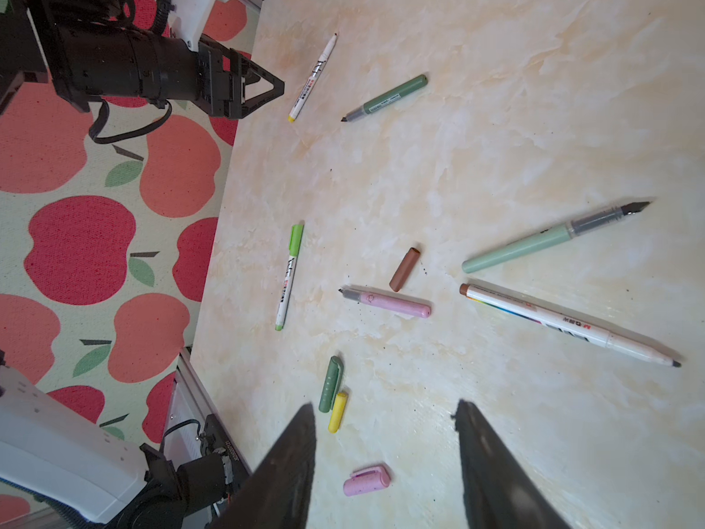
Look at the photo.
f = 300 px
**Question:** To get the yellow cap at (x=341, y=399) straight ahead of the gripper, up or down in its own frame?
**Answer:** Down.

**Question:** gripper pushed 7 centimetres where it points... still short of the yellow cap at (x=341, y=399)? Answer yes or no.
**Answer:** Yes.

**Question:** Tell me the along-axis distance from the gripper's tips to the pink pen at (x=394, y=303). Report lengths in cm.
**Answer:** Approx. 17.3 centimetres.

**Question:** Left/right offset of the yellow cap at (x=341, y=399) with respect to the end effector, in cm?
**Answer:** Left 4.5 centimetres.

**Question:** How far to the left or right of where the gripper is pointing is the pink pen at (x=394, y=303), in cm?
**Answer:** Right 1.1 centimetres.

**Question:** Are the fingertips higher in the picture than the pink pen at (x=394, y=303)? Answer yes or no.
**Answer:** No.

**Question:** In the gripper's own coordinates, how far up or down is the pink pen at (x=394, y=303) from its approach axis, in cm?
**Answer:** Down 8.8 centimetres.

